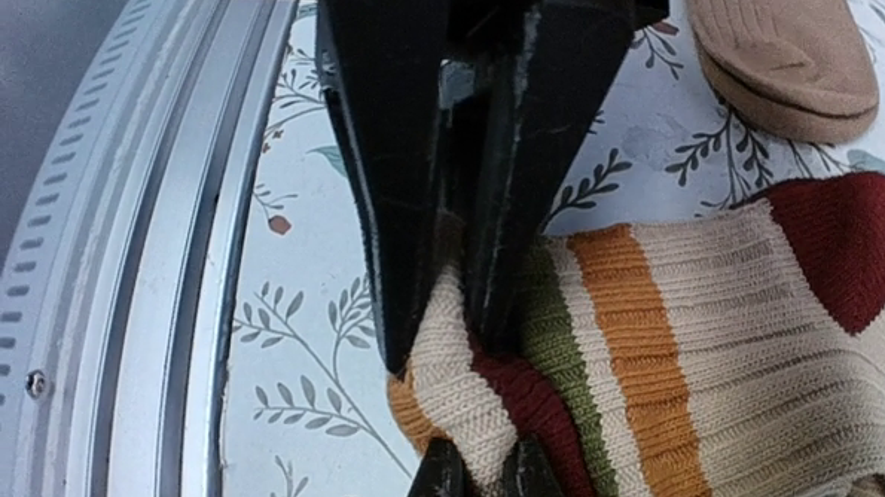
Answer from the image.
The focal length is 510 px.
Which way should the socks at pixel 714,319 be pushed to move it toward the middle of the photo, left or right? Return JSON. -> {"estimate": "left"}
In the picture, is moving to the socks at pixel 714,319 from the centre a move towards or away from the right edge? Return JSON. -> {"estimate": "towards"}
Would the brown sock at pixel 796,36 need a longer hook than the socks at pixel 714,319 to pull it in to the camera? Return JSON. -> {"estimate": "yes"}
